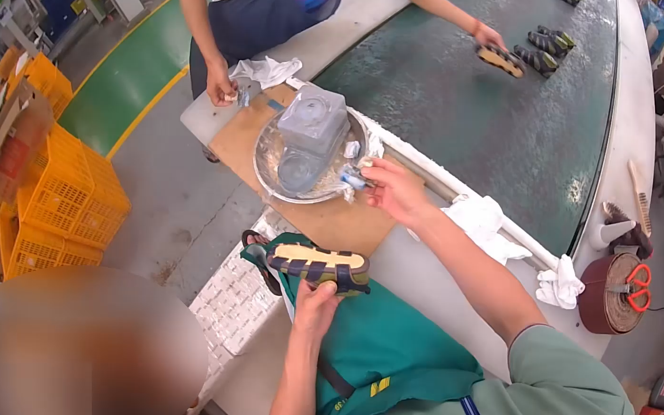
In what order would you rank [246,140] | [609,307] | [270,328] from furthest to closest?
[270,328], [246,140], [609,307]

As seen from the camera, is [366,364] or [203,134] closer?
[366,364]

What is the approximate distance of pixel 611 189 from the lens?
520mm

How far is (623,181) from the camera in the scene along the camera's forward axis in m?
0.52

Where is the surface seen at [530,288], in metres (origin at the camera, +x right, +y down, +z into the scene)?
(0.419, 0.178, 0.500)

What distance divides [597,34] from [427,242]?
140.7 cm

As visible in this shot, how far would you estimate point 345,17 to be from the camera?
0.75 m

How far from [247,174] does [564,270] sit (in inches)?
28.62

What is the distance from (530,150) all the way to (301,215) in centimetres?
62.5

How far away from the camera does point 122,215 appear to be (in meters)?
1.42

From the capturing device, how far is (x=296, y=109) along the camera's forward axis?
52.9 centimetres

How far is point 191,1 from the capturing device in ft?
1.39

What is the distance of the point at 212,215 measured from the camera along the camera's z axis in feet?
4.79

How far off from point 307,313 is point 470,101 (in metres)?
0.68

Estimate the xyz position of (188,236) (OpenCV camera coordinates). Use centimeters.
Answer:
(-78.6, 15.6, 144.4)

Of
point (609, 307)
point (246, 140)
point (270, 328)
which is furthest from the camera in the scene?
point (270, 328)

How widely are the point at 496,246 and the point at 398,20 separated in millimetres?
759

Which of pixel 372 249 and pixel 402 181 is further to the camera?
pixel 372 249

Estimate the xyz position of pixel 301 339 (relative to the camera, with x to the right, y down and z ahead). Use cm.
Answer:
(-5.1, 20.3, 41.4)

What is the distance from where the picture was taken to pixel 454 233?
1.294ft

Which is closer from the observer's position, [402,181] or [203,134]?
[402,181]

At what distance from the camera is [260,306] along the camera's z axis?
97.1cm

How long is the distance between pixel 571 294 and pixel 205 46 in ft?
3.10
